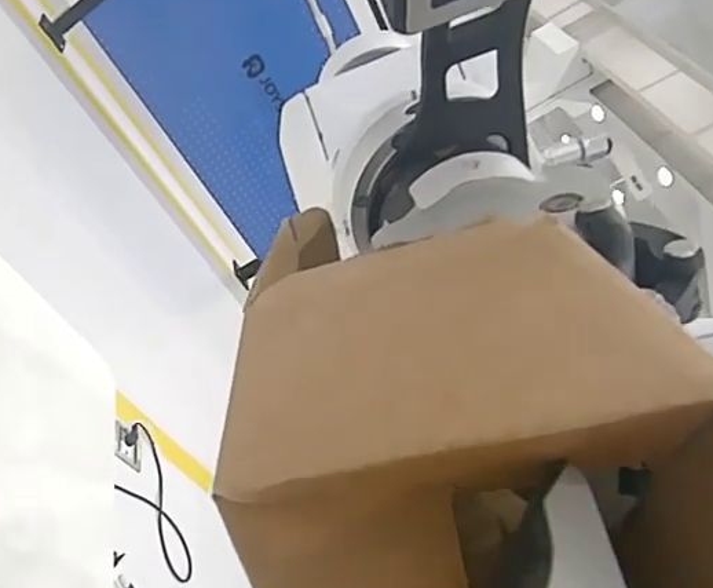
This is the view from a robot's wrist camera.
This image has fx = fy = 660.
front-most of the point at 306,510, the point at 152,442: the point at 306,510
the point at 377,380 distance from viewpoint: 12.7 cm
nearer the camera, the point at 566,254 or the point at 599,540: the point at 599,540
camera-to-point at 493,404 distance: 11.4 cm
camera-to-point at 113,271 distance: 220.3 cm
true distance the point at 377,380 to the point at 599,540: 4.5 cm
